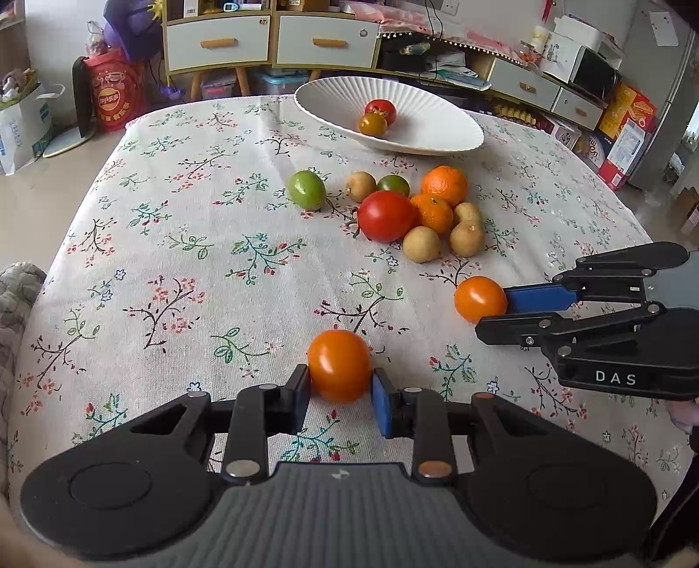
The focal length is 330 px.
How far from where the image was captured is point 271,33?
0.81 meters

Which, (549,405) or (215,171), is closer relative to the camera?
(549,405)

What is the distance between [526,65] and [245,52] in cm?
119.5

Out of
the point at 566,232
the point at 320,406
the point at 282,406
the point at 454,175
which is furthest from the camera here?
the point at 566,232

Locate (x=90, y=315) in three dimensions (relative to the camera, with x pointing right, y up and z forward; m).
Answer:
(-0.160, -0.010, 0.164)

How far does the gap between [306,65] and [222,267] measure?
1.10 m

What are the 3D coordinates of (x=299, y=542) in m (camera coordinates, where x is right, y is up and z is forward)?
(-0.006, -0.038, 0.040)

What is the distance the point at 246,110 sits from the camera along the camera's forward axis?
33.9 centimetres

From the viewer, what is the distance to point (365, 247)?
0.23 meters

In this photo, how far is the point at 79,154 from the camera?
82.1 cm

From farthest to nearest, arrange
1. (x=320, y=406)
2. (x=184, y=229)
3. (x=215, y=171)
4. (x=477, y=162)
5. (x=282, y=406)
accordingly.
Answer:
(x=477, y=162)
(x=215, y=171)
(x=184, y=229)
(x=320, y=406)
(x=282, y=406)

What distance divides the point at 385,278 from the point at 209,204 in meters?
0.15

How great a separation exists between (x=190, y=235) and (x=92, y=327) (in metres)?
0.10

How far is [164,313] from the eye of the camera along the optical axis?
174 mm

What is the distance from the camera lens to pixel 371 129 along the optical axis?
0.30 meters

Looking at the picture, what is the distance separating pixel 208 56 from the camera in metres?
0.81

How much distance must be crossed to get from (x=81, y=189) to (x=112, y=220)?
82.6cm

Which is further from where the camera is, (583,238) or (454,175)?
(583,238)

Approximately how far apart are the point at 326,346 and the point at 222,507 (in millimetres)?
103

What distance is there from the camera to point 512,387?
17.4 cm

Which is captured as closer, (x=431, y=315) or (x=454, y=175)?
(x=431, y=315)

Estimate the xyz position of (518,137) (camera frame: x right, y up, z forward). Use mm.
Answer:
(300, 272, 437)

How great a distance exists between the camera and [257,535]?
4.1 cm
